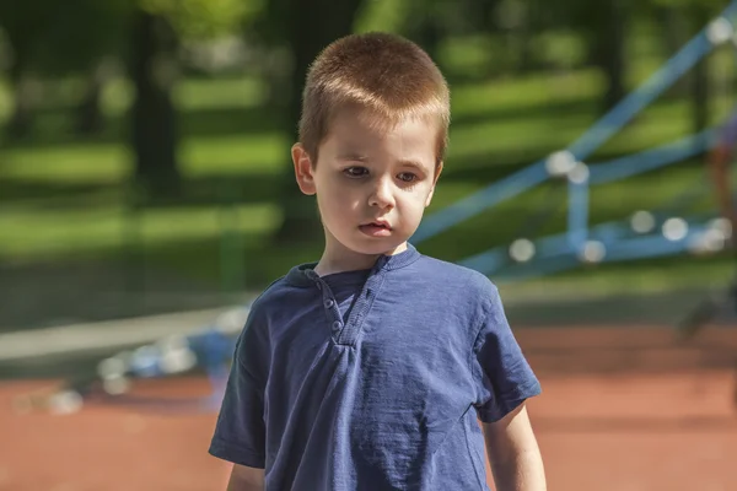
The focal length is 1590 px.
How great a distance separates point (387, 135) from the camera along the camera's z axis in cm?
251

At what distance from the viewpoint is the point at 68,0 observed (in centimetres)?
2761

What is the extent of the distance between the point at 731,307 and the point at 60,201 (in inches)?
770

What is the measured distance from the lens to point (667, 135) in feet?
105

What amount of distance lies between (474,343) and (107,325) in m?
11.5

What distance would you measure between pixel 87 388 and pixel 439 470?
8.00 meters

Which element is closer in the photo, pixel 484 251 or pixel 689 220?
pixel 689 220

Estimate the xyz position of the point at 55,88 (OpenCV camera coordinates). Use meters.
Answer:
(-12.38, -6.20, 62.81)

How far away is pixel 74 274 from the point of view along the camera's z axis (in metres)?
17.8

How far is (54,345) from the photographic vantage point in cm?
1295

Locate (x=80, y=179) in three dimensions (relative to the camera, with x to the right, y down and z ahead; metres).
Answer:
(-6.19, -1.41, 34.06)

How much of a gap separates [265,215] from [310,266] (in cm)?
1974

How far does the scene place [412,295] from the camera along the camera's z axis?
2555mm

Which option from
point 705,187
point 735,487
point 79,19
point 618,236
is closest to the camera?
point 735,487

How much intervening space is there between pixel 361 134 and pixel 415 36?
35.0 meters

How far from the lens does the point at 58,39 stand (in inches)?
1219

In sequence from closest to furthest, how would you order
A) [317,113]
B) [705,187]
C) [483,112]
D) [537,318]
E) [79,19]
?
[317,113]
[537,318]
[705,187]
[79,19]
[483,112]

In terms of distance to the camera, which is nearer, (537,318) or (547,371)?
(547,371)

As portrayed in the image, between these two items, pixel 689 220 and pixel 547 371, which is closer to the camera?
pixel 547 371

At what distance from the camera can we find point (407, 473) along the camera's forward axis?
2.47 metres

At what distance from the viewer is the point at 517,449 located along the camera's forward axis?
2.63 metres

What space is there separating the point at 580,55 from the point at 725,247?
4054 cm

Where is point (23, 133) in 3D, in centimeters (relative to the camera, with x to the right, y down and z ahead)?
(-1132, -369, 5212)
